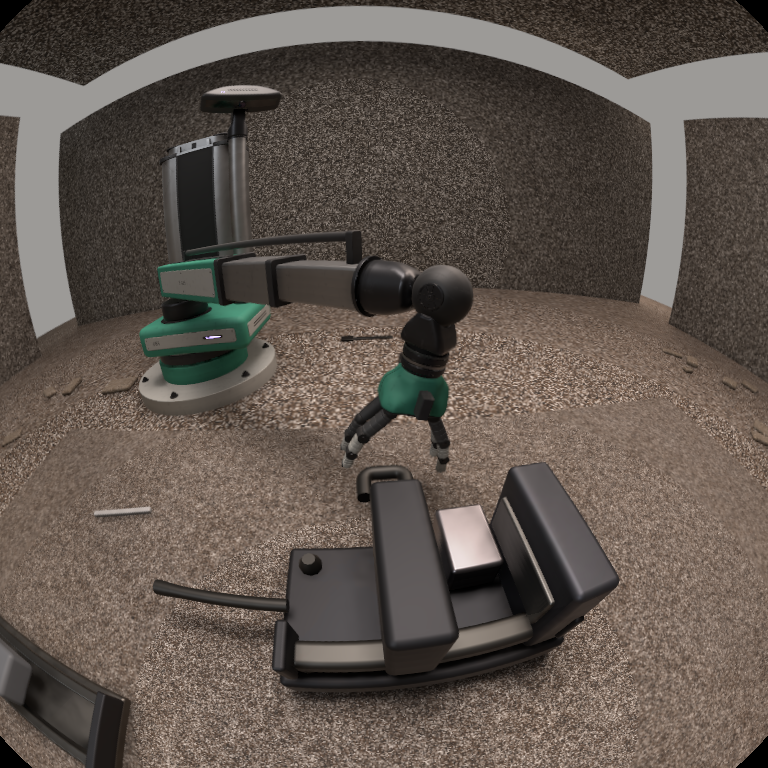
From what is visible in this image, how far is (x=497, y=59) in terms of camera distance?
4.255ft

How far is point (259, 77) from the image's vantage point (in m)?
1.276

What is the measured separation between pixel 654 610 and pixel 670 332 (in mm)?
2156

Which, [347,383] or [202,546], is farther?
[347,383]

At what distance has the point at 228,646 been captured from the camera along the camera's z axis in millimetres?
248

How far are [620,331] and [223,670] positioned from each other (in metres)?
2.028

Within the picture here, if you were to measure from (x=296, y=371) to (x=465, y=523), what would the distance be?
29.34 inches

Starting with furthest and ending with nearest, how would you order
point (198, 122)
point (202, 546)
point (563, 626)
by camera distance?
point (198, 122), point (202, 546), point (563, 626)

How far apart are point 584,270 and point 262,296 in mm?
2651

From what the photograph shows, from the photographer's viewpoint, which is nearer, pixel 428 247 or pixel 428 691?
pixel 428 691

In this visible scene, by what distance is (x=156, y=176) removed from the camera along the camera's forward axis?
149.7cm

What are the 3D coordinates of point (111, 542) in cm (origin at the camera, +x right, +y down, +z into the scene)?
(-45.8, 26.6, 33.7)

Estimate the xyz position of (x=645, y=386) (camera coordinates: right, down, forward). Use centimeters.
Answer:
(92.8, 0.9, 84.4)

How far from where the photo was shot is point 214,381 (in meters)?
0.790

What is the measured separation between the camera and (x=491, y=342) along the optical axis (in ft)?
3.821

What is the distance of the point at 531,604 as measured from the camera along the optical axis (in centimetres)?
21.2

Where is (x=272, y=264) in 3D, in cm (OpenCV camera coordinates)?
(-17.2, -18.5, 44.1)

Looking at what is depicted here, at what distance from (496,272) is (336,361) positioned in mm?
1676

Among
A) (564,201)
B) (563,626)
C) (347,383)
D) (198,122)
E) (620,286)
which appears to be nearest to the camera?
(563,626)

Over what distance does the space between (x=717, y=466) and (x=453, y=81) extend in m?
2.516

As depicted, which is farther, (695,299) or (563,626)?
(695,299)

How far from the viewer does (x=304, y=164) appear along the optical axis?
1658 mm

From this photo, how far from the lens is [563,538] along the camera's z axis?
209 mm
